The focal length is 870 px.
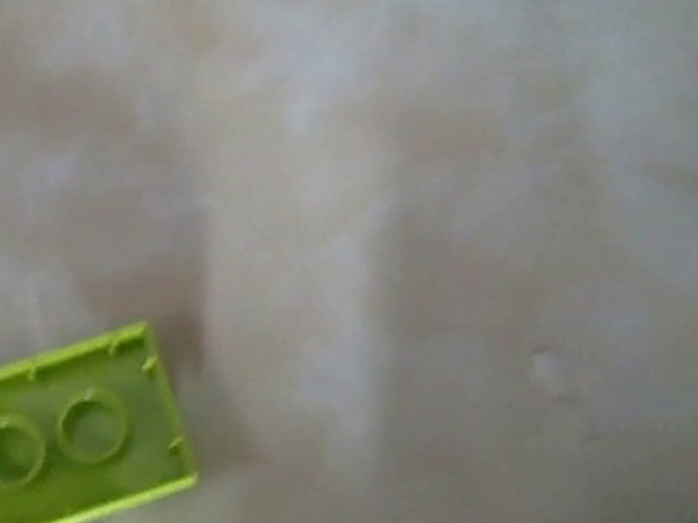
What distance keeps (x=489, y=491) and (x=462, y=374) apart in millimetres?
22

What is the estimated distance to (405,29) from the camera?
0.186 meters

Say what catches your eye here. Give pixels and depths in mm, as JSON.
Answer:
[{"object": "lime green studded plastic brick", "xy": [12, 449], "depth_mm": 153}]

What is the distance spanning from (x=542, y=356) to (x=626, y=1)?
0.240 feet

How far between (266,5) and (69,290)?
0.074 m

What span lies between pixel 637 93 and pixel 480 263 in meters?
0.045

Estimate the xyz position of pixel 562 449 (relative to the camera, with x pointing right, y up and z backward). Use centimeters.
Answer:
(3.9, -3.5, -16.6)

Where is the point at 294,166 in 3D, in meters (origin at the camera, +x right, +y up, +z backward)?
(-0.012, 0.019, -0.181)

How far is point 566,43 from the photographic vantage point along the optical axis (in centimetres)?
18.3

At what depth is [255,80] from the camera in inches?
7.30

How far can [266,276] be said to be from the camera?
17.6cm

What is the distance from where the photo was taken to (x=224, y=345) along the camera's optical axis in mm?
173

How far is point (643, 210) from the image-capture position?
0.175m

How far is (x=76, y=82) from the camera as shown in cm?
18.8

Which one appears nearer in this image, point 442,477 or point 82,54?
point 442,477

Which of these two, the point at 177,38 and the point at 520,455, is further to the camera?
the point at 177,38

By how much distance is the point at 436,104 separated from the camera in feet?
0.597
